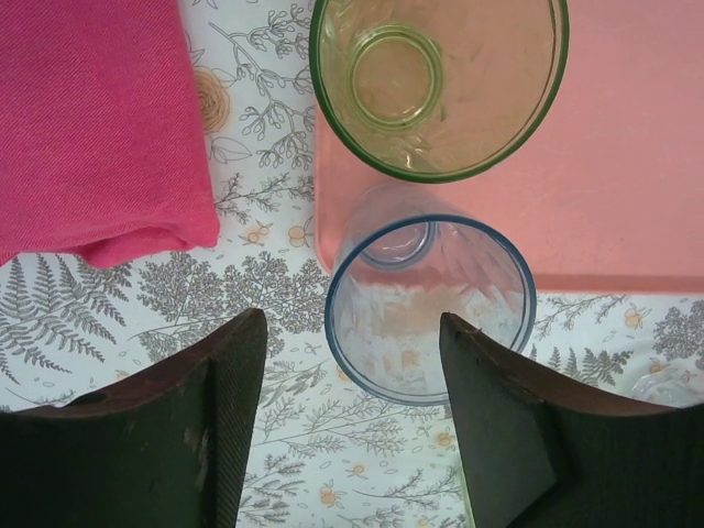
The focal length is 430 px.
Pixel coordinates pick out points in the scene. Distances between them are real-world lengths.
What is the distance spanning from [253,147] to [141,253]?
10.4cm

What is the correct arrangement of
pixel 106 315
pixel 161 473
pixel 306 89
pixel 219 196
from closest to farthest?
pixel 161 473
pixel 306 89
pixel 219 196
pixel 106 315

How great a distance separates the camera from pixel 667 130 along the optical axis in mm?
284

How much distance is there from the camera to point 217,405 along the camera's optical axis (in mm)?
97

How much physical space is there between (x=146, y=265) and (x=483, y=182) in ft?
0.80

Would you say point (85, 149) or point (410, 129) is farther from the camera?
point (410, 129)

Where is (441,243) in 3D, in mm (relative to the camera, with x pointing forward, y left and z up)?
(287, -62, 14)

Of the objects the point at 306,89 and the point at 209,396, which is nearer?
the point at 209,396

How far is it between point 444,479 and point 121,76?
1.287 feet

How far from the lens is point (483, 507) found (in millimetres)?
98

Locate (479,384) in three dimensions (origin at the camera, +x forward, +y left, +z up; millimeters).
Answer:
(101, -31, -28)

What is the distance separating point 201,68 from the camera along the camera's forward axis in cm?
26.6

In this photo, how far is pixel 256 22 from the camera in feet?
0.85

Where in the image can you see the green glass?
[440, 83]

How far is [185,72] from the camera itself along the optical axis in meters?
0.25

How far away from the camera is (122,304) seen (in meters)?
0.32

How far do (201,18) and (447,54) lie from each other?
150 mm

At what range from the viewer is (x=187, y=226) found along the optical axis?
266 mm
